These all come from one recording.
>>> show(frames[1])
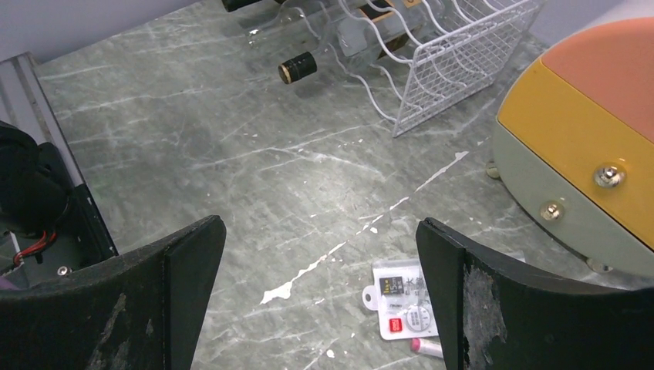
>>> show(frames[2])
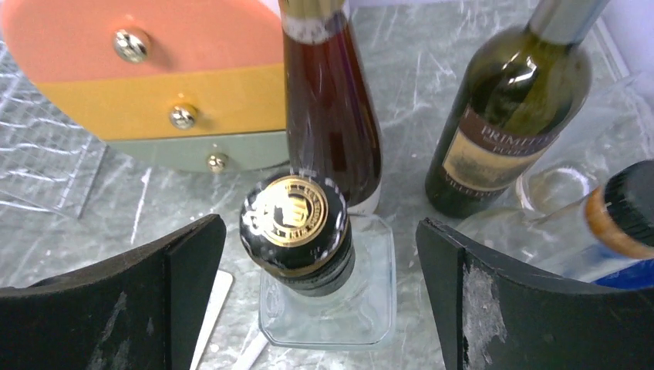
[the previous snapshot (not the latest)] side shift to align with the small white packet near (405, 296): Right 83 millimeters.
